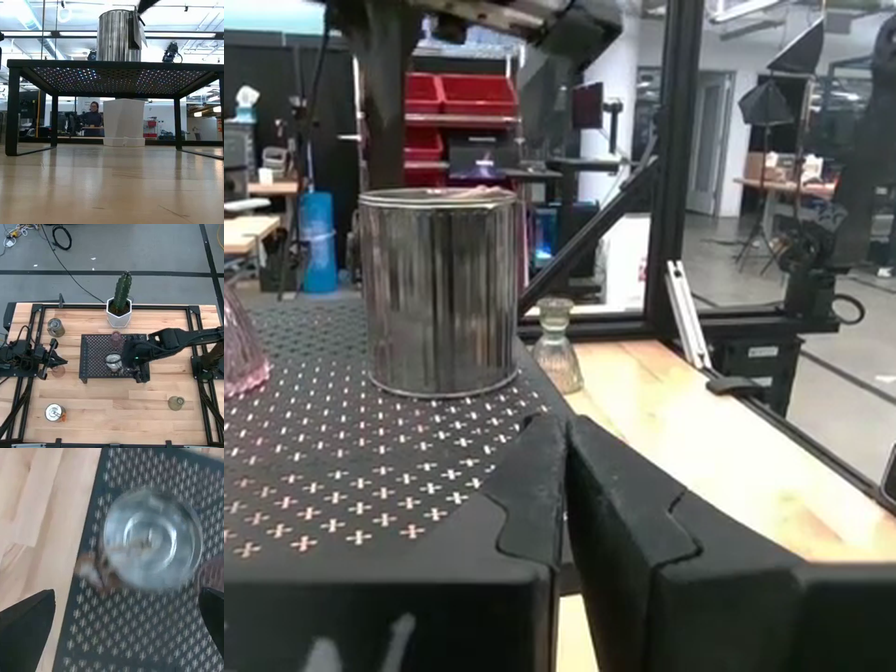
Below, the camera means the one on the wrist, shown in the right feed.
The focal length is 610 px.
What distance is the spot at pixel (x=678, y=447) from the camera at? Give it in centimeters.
roughly 54.2 centimeters

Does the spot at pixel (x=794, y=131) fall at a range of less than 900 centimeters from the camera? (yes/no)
yes

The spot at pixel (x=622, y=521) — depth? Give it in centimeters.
roughly 6.9 centimeters

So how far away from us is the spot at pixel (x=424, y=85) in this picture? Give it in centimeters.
roughly 419.4 centimeters

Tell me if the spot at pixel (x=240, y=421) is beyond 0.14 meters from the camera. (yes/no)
yes

